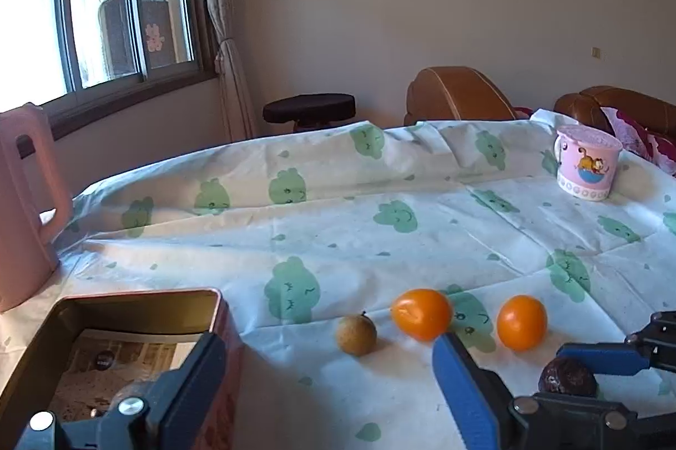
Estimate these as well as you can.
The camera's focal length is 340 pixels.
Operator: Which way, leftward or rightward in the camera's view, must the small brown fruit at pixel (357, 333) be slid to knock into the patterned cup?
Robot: rightward
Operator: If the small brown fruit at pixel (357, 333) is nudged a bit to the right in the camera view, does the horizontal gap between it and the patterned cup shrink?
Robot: yes
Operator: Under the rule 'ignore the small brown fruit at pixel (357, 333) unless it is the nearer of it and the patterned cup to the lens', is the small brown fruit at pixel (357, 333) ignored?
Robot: no
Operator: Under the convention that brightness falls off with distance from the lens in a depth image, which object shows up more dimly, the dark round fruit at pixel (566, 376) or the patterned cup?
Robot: the patterned cup
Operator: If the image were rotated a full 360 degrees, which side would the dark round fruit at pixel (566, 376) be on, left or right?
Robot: right
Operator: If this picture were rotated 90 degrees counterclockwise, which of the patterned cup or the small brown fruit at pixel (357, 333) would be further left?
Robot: the patterned cup
